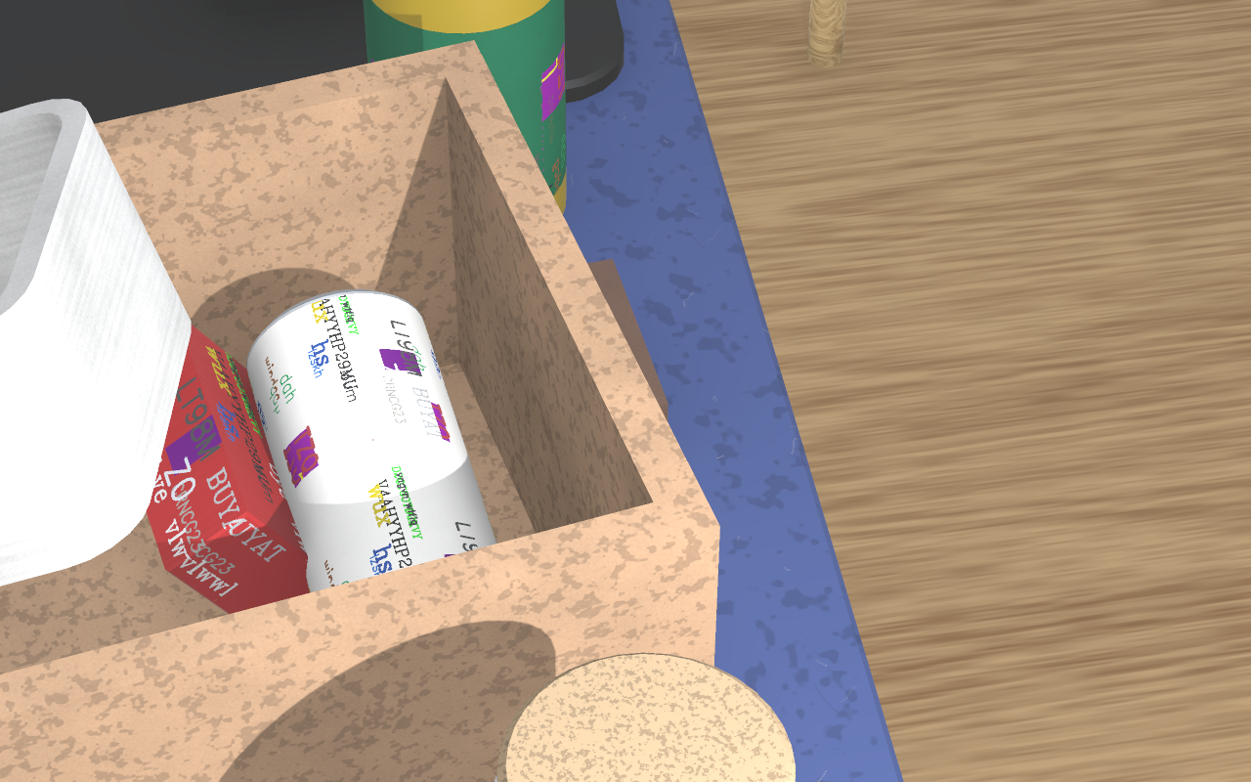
the spot at column 402, row 764 camera depth: 30 inches
the spot at column 224, row 346 camera depth: 35 inches
the spot at column 263, row 75 distance from the spot at column 224, row 346: 6 inches
